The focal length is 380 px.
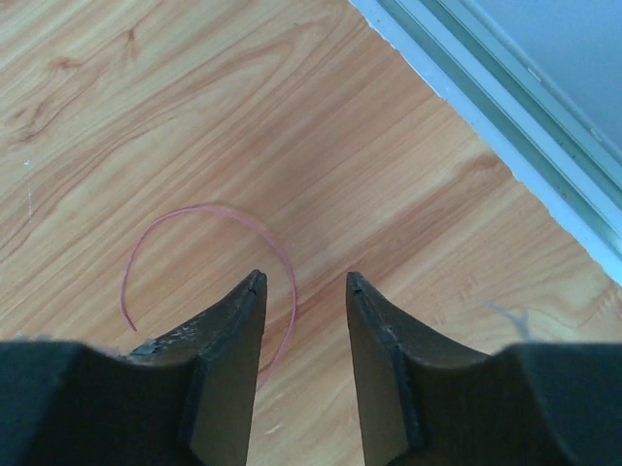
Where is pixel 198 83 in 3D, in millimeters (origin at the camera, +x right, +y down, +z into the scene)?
(-58, -77, 198)

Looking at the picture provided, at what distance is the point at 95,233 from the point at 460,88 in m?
0.199

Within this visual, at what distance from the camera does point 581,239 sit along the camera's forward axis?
17.4 centimetres

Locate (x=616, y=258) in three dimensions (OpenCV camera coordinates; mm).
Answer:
(143, 13, 173)

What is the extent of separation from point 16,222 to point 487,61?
0.260 m

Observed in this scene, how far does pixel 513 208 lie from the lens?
0.177 metres

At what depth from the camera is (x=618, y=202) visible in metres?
0.181

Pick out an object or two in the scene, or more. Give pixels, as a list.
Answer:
- lone red strand [200,209]

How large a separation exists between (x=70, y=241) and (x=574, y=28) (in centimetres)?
27.3

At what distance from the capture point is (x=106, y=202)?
7.58 inches

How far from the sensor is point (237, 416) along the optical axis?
92 mm

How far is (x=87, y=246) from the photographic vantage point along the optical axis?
0.624 ft

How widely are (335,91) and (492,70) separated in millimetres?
82

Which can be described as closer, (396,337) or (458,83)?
(396,337)

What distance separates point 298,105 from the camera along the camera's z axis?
0.629 feet

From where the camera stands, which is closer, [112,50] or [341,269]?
[341,269]

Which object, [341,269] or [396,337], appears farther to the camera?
[341,269]

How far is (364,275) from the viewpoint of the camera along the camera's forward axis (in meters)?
0.178
